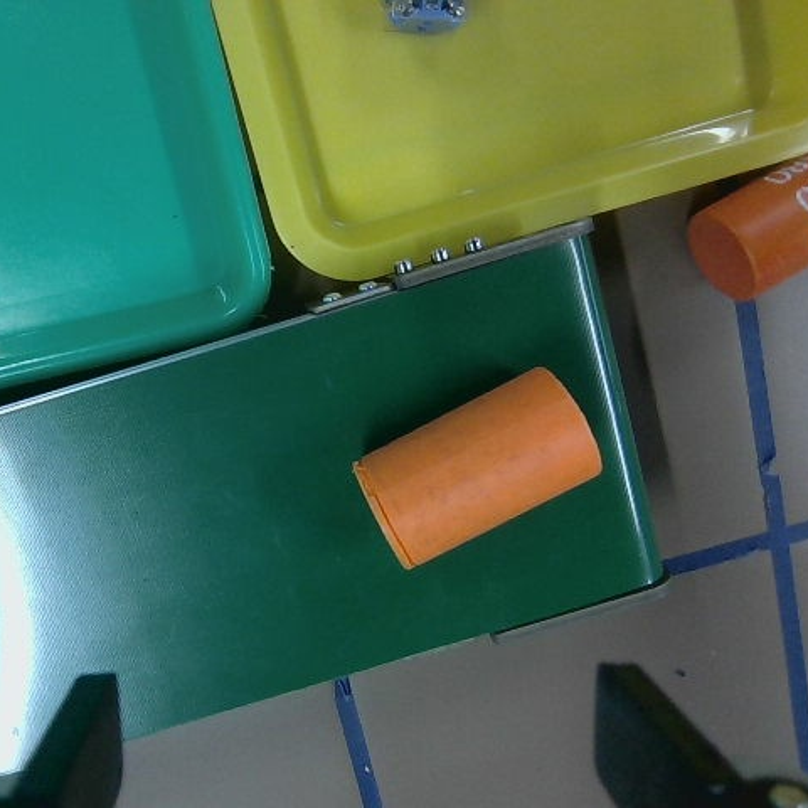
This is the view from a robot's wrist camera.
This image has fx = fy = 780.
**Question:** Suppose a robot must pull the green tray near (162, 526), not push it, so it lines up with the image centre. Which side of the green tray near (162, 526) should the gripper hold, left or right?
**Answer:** Right

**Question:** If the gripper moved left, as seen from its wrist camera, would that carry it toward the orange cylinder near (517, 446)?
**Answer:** No

